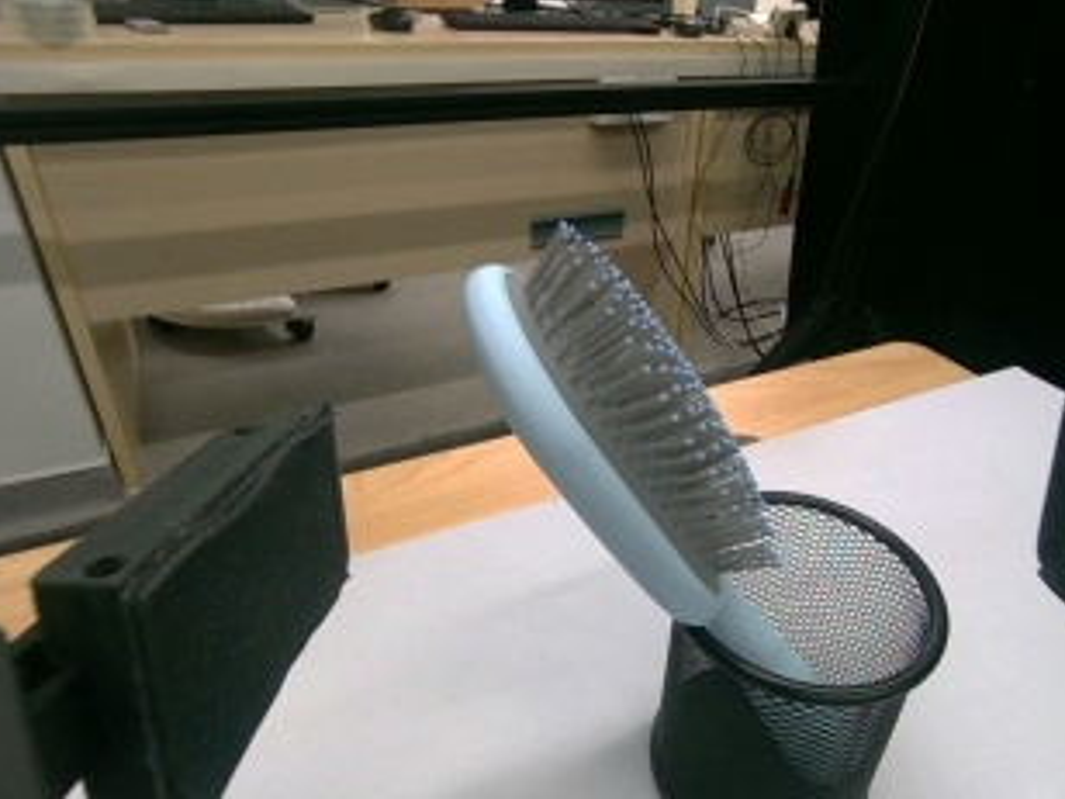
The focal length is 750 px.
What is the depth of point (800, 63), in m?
1.54
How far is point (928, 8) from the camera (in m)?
1.24
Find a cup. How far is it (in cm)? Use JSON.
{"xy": [762, 738], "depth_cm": 22.3}
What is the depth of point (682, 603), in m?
0.19
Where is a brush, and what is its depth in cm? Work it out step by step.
Position in the image: (617, 423)
Endpoints: (585, 518), (720, 422)
Apparent span = √((720 - 585)² + (518 - 422)²) = 166 px
Real span ≈ 4.0 cm
Distance = focal length · real span / apparent span = 750 · 4.0 / 166 = 18.1 cm
